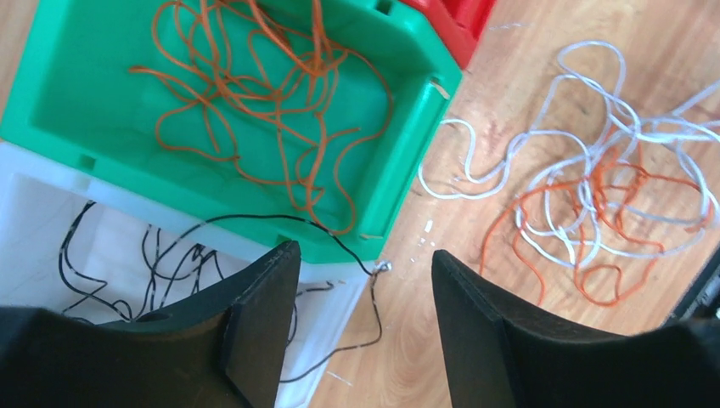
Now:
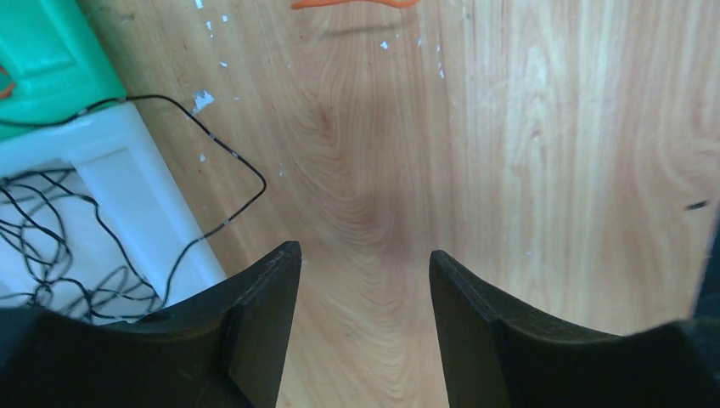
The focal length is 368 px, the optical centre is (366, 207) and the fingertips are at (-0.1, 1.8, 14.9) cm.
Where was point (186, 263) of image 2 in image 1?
[328, 362]
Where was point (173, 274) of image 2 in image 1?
[318, 366]
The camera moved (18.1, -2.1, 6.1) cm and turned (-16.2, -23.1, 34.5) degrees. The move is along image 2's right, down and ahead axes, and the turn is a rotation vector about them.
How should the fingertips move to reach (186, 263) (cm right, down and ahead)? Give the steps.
Same point in image 1: (328, 362)
Lens distortion: small
Corrected for the turn = (328, 362) rotated by (16.2, 23.1, -34.5) degrees = (536, 212)
Shift in x = 536 − 186 = 350 px
Pixels from centre = 536 − 366 = 170 px
Depth = (focal length × move right − pixels from centre × move ahead) ÷ shift = (368 × 18.1 − 170 × 6.1) ÷ 350 = (6660.8 − 1037) ÷ 350 = 5623.8 ÷ 350 = 16.1 cm
Right of the camera = (x − centre x) × depth ÷ focal length = (186 − 366) × 16.1 ÷ 368 = -7.9 cm
Down from the camera = (y − centre y) × depth ÷ focal length = (263 − 207) × 16.1 ÷ 368 = 2.5 cm
Offset = (right, down, depth) − fingertips = (-7.9, 2.5, 16.1) − (-0.1, 1.8, 14.9) = (-7.8, 0.7, 1.2) cm
Between the fingers? no
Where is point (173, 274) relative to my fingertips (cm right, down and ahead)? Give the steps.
Same point in image 1: (318, 366)
Lens distortion: small
Corrected for the turn = (318, 366) rotated by (16.2, 23.1, -34.5) degrees = (529, 220)
Shift in x = 529 − 173 = 356 px
Pixels from centre = 529 − 366 = 163 px
Depth = (focal length × move right − pixels from centre × move ahead) ÷ shift = (368 × 18.1 − 163 × 6.1) ÷ 356 = (6660.8 − 994.3) ÷ 356 = 5666.5 ÷ 356 = 15.9 cm
Right of the camera = (x − centre x) × depth ÷ focal length = (173 − 366) × 15.9 ÷ 368 = -8.3 cm
Down from the camera = (y − centre y) × depth ÷ focal length = (274 − 207) × 15.9 ÷ 368 = 2.9 cm
Offset = (right, down, depth) − fingertips = (-8.3, 2.9, 15.9) − (-0.1, 1.8, 14.9) = (-8.2, 1.1, 1.0) cm
Between the fingers? no
